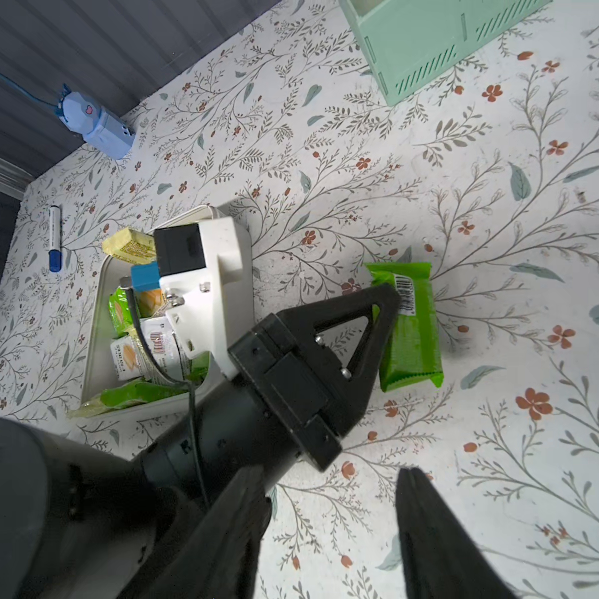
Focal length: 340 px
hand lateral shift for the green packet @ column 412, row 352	Right by 2.0 inches
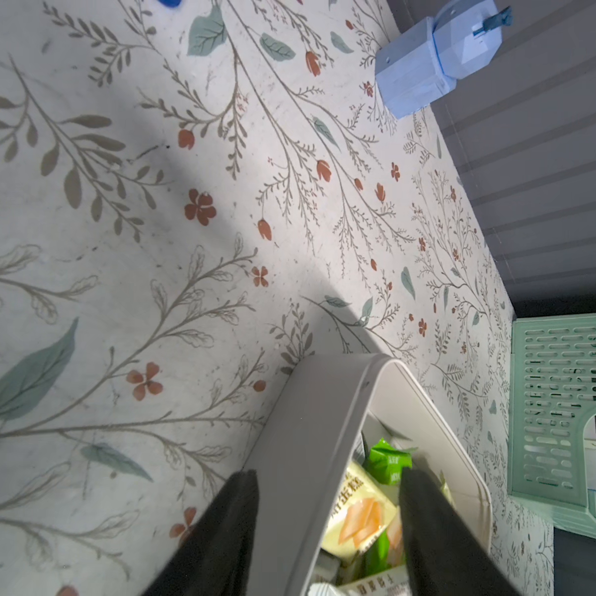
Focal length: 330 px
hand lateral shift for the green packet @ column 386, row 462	Right by 1.6 inches
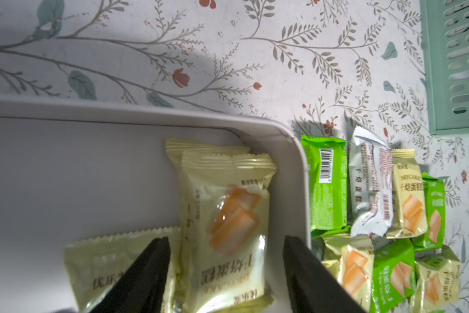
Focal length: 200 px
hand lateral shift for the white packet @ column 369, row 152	Right by 5.0 inches
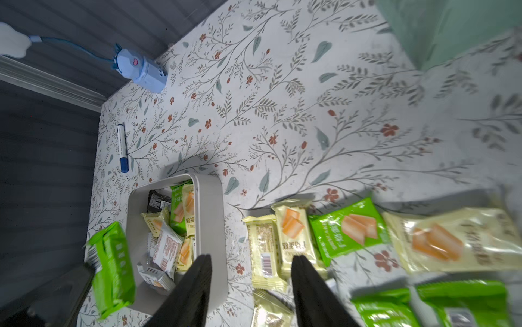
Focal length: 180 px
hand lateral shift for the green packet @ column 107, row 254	Left by 5.7 inches
